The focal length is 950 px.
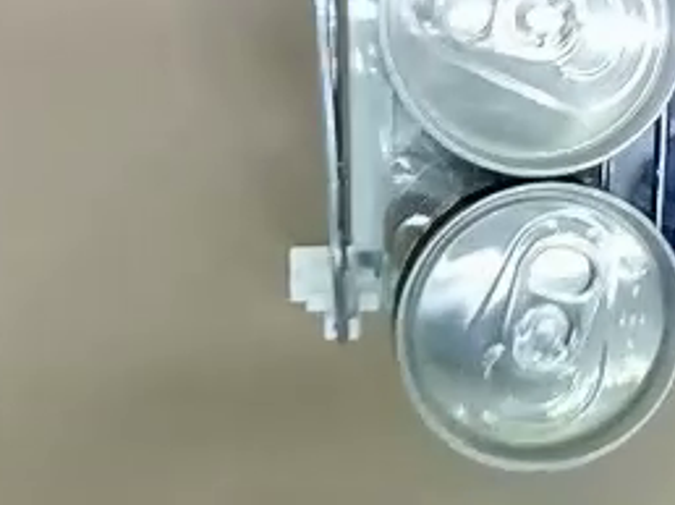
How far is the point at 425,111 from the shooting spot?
15.4cm

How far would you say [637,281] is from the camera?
16.0 centimetres

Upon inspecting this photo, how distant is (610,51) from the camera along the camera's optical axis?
0.149 metres

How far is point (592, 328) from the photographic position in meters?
0.161

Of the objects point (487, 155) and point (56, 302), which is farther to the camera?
point (56, 302)

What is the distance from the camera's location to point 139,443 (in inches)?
11.93

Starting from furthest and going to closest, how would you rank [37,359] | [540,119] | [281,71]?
[37,359] → [281,71] → [540,119]

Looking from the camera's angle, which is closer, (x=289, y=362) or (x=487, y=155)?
(x=487, y=155)

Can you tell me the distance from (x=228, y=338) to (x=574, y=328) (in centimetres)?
15.4

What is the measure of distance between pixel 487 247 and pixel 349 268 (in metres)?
0.123

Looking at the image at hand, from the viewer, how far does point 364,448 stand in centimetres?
30.2

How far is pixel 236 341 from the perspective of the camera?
0.295 metres

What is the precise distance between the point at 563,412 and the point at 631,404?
0.042ft

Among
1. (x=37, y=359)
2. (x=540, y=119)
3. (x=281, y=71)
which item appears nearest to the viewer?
(x=540, y=119)

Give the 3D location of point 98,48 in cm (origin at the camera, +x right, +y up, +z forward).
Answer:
(-7.1, 6.2, 27.5)

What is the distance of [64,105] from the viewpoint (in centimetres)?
27.9

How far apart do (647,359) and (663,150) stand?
98 millimetres

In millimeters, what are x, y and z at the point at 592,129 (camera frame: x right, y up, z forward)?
(42, 21, 153)

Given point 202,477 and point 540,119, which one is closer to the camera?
point 540,119

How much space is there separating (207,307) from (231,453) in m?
0.050

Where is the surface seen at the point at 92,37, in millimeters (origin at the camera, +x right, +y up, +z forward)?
(-72, 66, 275)

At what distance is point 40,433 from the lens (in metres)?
0.303

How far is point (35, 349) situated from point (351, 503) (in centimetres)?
11.6
